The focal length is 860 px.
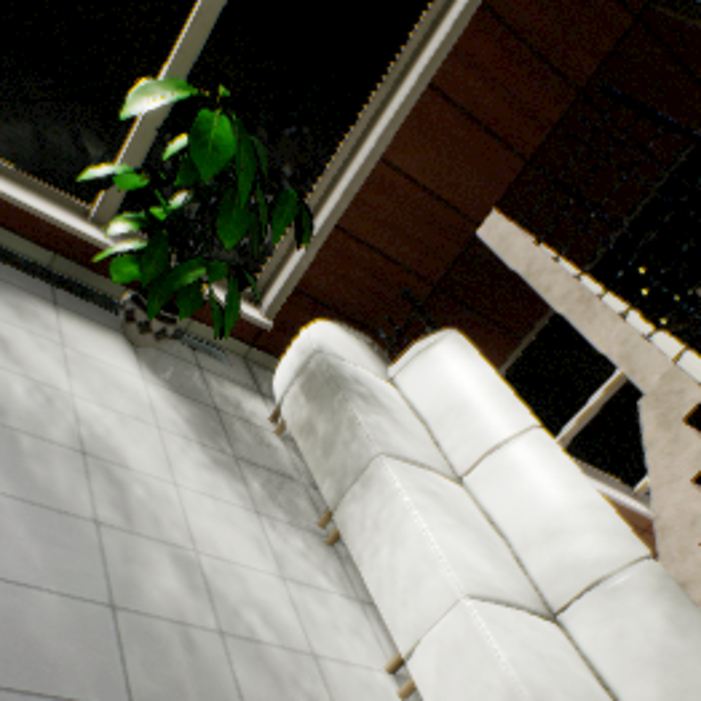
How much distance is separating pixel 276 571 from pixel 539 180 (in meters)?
3.64

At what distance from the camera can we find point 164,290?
4870 millimetres

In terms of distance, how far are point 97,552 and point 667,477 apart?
2864 millimetres

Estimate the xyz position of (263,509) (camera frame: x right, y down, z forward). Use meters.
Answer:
(-0.47, 0.87, 4.49)

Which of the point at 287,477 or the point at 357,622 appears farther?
the point at 287,477

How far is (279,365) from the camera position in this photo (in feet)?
19.0

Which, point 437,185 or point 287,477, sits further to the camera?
point 437,185

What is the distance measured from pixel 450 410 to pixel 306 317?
159cm

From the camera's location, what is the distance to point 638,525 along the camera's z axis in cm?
892

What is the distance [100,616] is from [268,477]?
196 cm

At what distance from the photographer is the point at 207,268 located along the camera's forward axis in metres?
4.85

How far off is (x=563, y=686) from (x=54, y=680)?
2.02 metres

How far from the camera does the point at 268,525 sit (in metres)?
4.37

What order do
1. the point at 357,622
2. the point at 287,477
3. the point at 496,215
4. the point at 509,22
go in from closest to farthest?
1. the point at 357,622
2. the point at 287,477
3. the point at 509,22
4. the point at 496,215

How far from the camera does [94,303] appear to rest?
539 cm

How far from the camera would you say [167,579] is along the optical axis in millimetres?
3430

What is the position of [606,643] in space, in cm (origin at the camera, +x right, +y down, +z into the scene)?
(113, 131, 373)

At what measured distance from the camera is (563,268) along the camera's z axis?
5716 millimetres

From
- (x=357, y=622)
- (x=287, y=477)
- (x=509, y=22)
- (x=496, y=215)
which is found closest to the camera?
(x=357, y=622)

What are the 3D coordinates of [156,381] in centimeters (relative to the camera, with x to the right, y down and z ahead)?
(-115, 21, 503)

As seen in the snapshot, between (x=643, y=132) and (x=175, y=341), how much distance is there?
3.53 metres

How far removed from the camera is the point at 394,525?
4163mm
